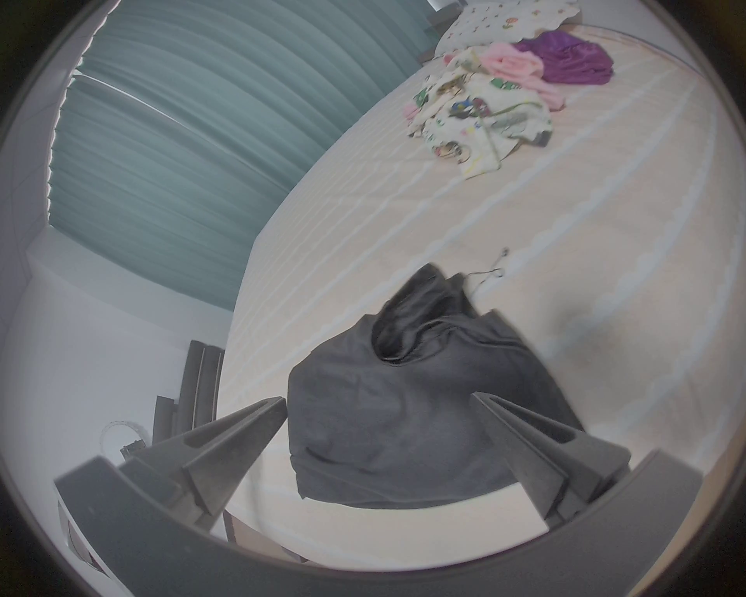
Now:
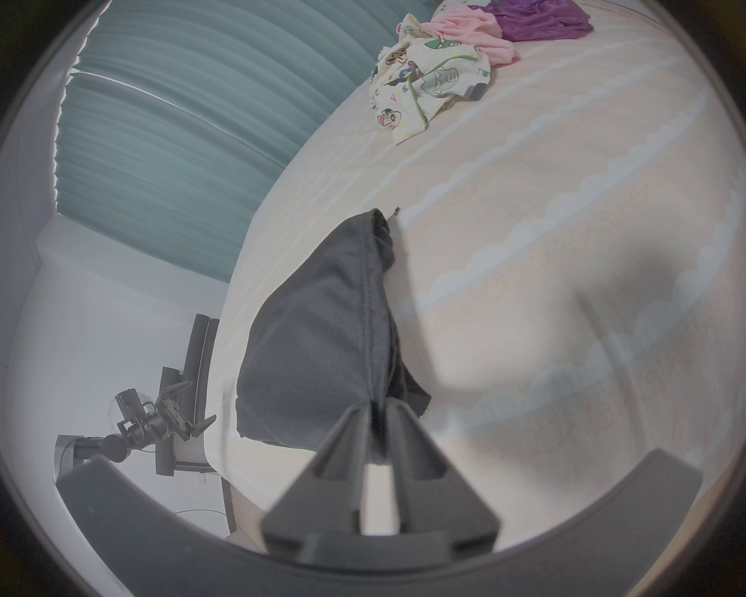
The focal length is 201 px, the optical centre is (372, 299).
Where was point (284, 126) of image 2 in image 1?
[287, 149]
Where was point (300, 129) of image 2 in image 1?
[303, 153]
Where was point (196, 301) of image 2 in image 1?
[191, 327]
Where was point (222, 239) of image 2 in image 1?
[220, 263]
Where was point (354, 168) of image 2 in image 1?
[413, 198]
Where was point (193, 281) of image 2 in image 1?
[188, 305]
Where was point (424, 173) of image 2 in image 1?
[520, 217]
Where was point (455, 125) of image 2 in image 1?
[533, 169]
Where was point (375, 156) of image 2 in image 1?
[441, 188]
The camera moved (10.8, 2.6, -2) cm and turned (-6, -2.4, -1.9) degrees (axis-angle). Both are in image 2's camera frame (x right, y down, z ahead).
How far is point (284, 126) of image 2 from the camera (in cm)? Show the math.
Match in image 1: (287, 149)
Lens distortion: too large to triangulate
Estimated depth ≈ 106.3 cm
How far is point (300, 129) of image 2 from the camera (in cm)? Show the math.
Match in image 1: (303, 153)
Lens distortion: too large to triangulate
Estimated depth ≈ 110.9 cm
